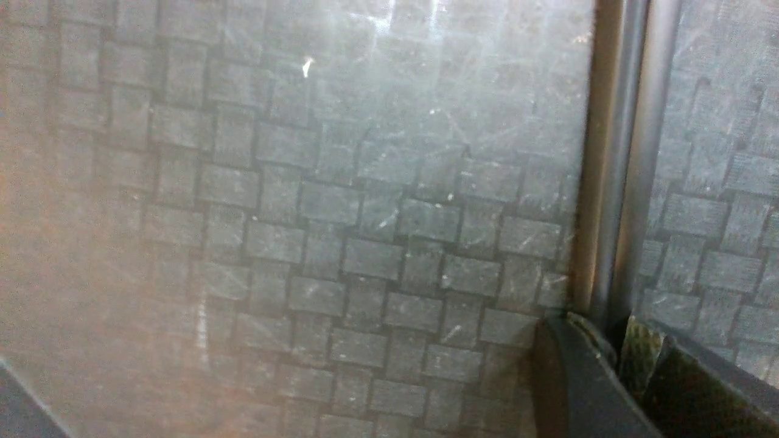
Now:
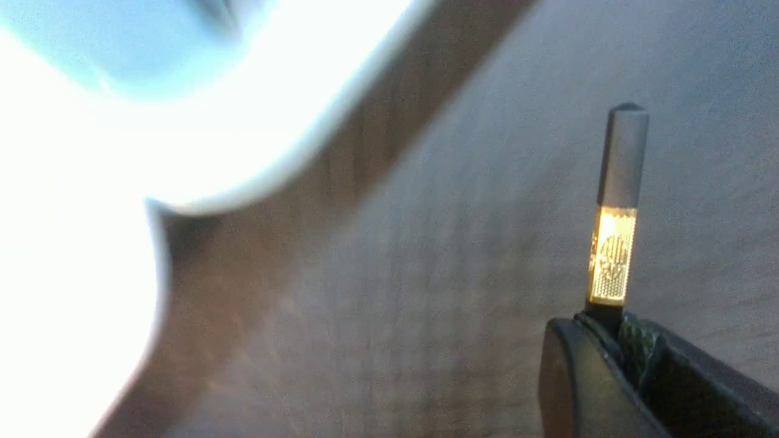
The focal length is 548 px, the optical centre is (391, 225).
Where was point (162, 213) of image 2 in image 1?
out of view
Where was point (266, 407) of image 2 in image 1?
out of view
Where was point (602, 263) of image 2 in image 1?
moved
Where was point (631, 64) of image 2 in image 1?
out of view
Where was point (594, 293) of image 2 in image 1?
moved
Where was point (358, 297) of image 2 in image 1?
out of view
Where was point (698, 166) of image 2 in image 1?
out of view
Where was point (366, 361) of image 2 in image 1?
out of view
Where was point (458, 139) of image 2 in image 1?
out of view
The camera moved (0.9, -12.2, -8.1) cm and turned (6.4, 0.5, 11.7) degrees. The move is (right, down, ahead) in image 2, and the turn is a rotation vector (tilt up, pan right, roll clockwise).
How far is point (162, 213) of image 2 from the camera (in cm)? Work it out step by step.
Match in image 1: out of view, so can't triangulate
Estimated depth: about 18.1 cm
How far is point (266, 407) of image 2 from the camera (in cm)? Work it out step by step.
Match in image 1: out of view, so can't triangulate
Estimated depth: about 19.3 cm
